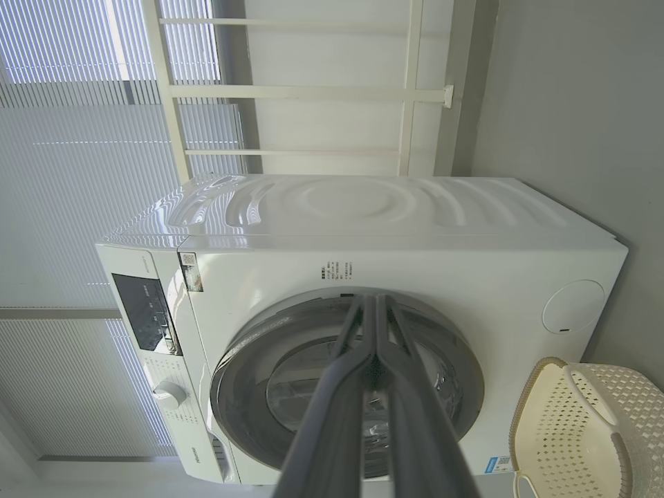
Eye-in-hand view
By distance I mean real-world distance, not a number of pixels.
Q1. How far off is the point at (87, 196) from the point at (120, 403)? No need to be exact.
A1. 1213 millimetres

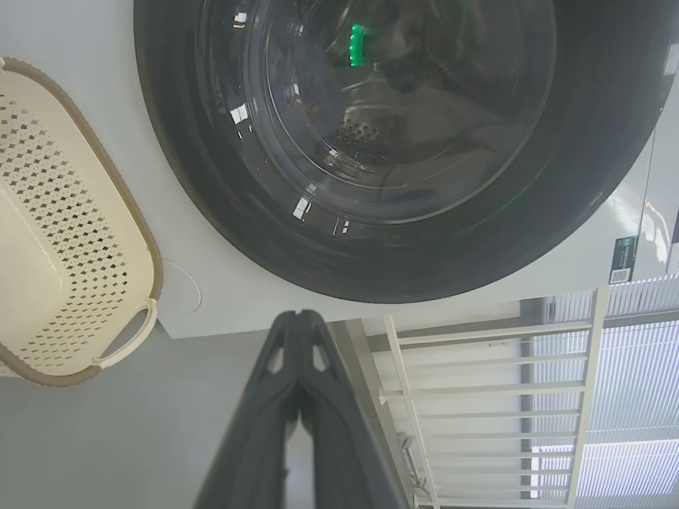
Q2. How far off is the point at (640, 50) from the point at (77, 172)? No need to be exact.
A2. 544 millimetres

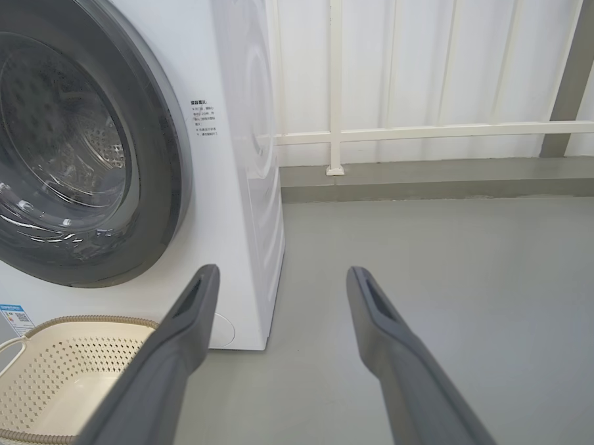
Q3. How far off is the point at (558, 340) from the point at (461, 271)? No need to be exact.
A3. 248 millimetres

